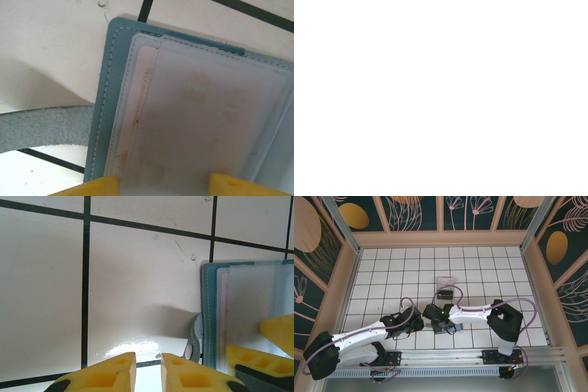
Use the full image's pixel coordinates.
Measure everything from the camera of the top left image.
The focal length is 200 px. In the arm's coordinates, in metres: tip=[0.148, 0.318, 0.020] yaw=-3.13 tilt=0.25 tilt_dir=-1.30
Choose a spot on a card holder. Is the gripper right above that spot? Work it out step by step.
Card holder: at (107, 91)
Going straight down, the gripper lands at: (163, 181)
Gap right in the image ≈ -0.025 m
Gap up in the image ≈ 0.044 m
Image right, in the arm's axes = (cos(yaw), sin(yaw)) = (cos(-3.13), sin(-3.13)) = (-1.000, -0.012)
Image up, in the arm's axes = (-sin(yaw), cos(yaw)) = (0.012, -1.000)
Move = gap right * image right + gap up * image up = -0.025 * (-1.000, -0.012) + 0.044 * (0.012, -1.000) = (0.026, -0.044) m
Goal = tip + move = (0.148, 0.318) + (0.026, -0.044) = (0.174, 0.274) m
Distance to move = sqrt(0.026^2 + (-0.044)^2) = 0.051 m
Lined up (within 0.02 m)? 0.051 >= 0.02, so no
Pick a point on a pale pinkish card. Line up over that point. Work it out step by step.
Pale pinkish card: at (199, 116)
Going straight down, the gripper lands at: (163, 181)
Gap right in the image ≈ 0.016 m
Gap up in the image ≈ 0.033 m
Image right, in the arm's axes = (cos(yaw), sin(yaw)) = (cos(-3.13), sin(-3.13)) = (-1.000, -0.012)
Image up, in the arm's axes = (-sin(yaw), cos(yaw)) = (0.012, -1.000)
Move = gap right * image right + gap up * image up = 0.016 * (-1.000, -0.012) + 0.033 * (0.012, -1.000) = (-0.016, -0.033) m
Goal = tip + move = (0.148, 0.318) + (-0.016, -0.033) = (0.132, 0.285) m
Distance to move = sqrt((-0.016)^2 + (-0.033)^2) = 0.037 m
Lined up to begin with (within 0.02 m)? 0.037 >= 0.02, so no
